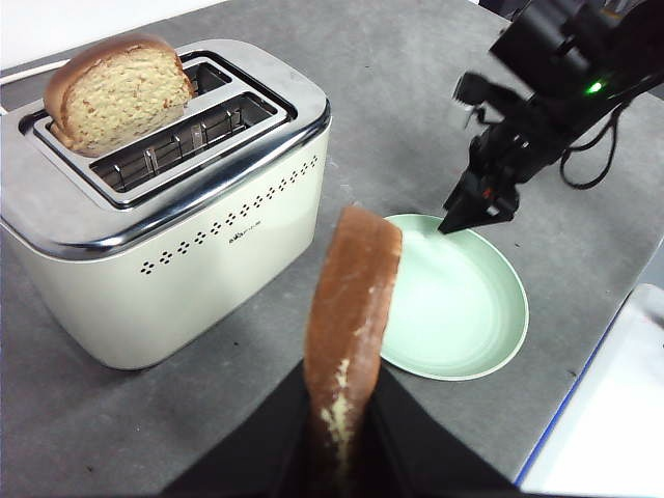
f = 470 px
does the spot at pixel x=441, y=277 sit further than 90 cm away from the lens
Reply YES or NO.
NO
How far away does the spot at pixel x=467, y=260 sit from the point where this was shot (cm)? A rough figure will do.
54
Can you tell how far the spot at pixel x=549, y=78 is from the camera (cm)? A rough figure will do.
37
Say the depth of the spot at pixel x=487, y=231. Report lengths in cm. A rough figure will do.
59
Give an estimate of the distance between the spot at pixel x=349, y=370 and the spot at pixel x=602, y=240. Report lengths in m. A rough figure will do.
0.61
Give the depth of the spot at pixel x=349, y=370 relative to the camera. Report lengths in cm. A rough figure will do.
9
